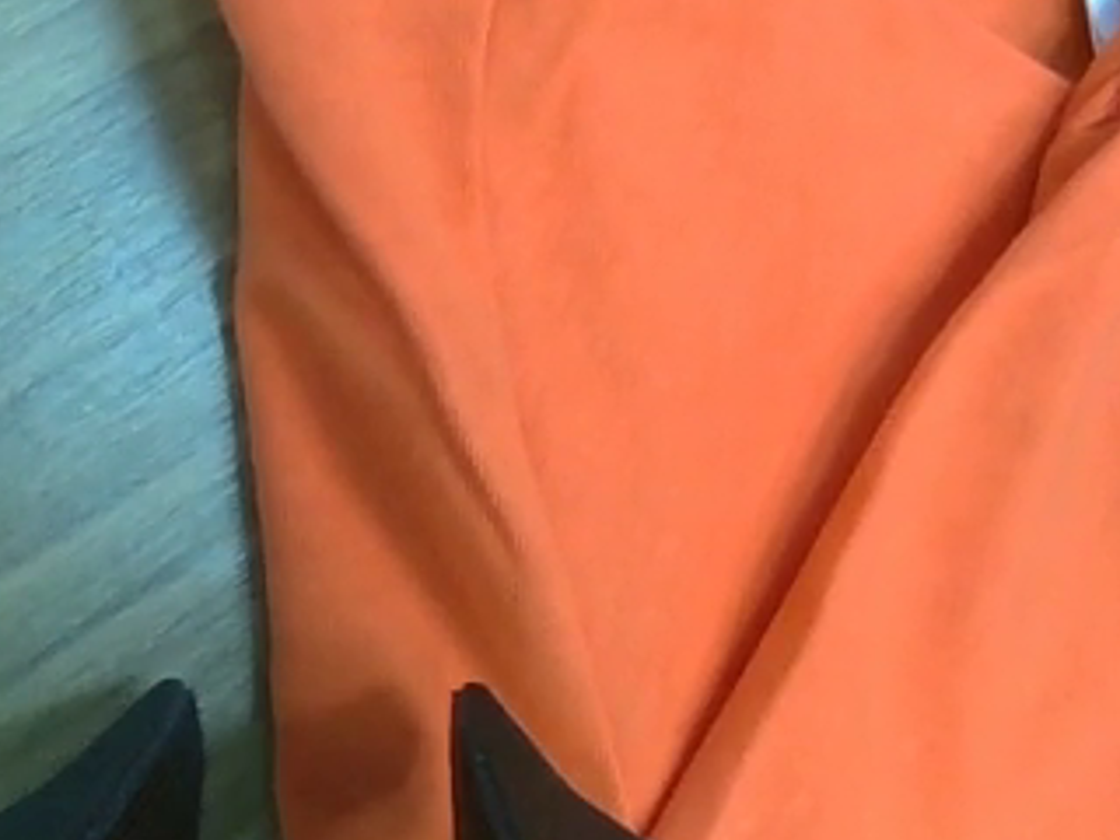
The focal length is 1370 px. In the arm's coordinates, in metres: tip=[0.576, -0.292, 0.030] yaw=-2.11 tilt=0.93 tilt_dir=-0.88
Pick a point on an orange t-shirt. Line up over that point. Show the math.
Orange t-shirt: at (911, 418)
Spot straight below the gripper: (306, 685)
Error right in the image ≈ 0.082 m
Error up in the image ≈ 0.030 m
Image right, in the arm's axes = (cos(yaw), sin(yaw)) = (cos(-2.11), sin(-2.11)) = (-0.513, -0.858)
Image up, in the arm's axes = (-sin(yaw), cos(yaw)) = (0.858, -0.513)
Move = error right × image right + error up × image up = 0.082 × (-0.513, -0.858) + 0.030 × (0.858, -0.513) = (-0.016, -0.086) m
New position = tip + move = (0.576, -0.292) + (-0.016, -0.086) = (0.560, -0.378) m
Distance to move = √((-0.016)² + (-0.086)²) = 0.087 m
Lined up before the move (within 0.02 m)? 0.087 ≥ 0.02, so no
